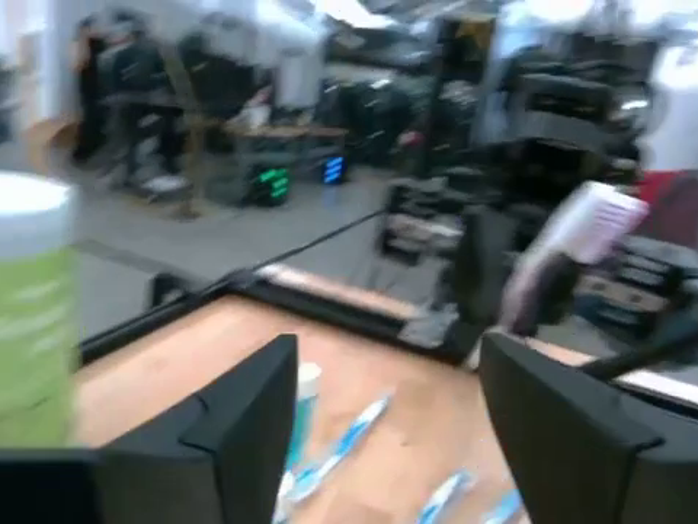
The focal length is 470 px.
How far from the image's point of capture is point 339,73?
18.076 feet

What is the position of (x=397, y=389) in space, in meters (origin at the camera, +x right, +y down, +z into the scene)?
(0.058, 0.152, 0.561)

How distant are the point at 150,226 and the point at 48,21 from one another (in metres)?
2.465

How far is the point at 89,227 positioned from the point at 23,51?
86.02 inches

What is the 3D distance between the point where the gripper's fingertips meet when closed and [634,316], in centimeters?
23.8

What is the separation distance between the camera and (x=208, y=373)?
524 millimetres

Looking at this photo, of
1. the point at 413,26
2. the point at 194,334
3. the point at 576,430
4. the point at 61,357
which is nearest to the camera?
the point at 576,430

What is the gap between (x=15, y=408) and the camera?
0.303 metres

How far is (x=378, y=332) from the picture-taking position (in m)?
0.663

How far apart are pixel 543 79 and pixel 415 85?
565.2 centimetres

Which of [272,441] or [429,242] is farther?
[429,242]

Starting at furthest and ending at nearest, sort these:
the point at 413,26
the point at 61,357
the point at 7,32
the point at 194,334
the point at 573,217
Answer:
1. the point at 413,26
2. the point at 7,32
3. the point at 194,334
4. the point at 61,357
5. the point at 573,217

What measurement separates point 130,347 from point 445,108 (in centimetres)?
99.6

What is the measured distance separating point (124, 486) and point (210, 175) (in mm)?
5308

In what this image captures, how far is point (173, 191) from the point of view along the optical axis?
14.968ft

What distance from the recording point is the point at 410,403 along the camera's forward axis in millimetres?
535

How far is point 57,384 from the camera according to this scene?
1.069 feet

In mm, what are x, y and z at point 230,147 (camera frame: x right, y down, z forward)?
(-1253, -1207, 4977)

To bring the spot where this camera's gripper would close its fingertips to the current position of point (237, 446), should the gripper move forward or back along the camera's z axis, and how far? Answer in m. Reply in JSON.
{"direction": "back", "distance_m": 0.045}

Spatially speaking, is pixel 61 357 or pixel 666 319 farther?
pixel 61 357

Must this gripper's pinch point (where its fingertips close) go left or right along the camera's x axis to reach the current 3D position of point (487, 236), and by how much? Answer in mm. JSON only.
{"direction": "right", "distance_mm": 73}

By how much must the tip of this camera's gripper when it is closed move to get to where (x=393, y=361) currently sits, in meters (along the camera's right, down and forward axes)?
(0.050, 0.111, 0.512)

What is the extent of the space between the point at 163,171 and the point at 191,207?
53.4 centimetres

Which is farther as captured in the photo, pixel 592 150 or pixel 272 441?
pixel 592 150

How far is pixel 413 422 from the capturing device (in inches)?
19.77

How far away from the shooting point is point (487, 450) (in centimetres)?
47.7

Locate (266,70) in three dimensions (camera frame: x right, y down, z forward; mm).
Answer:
(-915, -2131, 5247)
